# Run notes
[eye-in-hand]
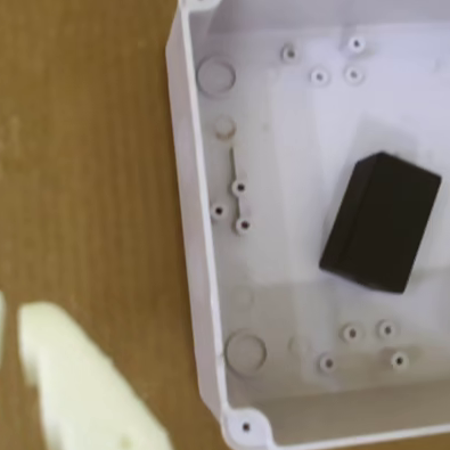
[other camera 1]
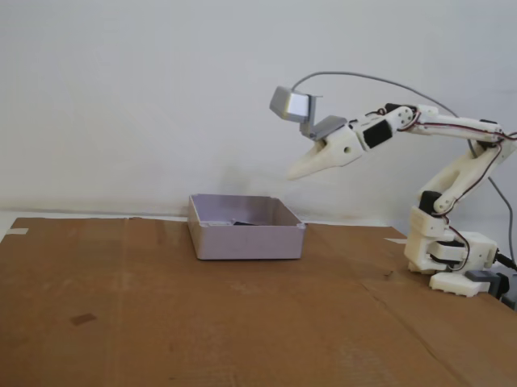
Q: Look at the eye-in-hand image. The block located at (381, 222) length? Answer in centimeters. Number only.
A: 3.7
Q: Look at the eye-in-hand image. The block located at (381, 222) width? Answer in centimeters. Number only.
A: 2.5
